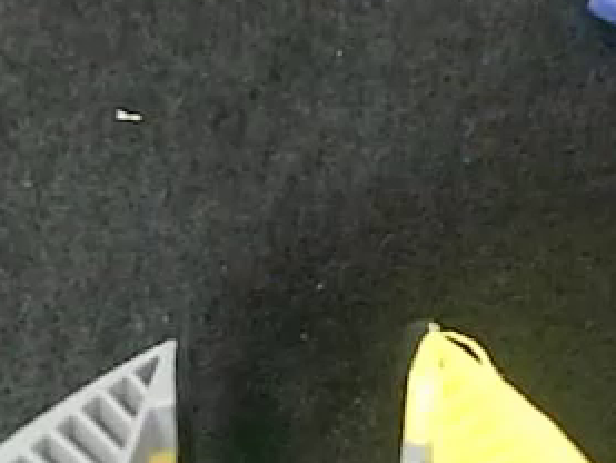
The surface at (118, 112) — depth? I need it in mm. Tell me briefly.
The estimated depth of the surface at (118, 112) from the camera is 132 mm.
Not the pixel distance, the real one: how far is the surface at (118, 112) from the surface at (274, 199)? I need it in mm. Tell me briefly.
The surface at (274, 199) lies at a distance from the surface at (118, 112) of about 24 mm.
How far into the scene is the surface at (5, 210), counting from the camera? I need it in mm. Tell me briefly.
The estimated depth of the surface at (5, 210) from the camera is 132 mm.
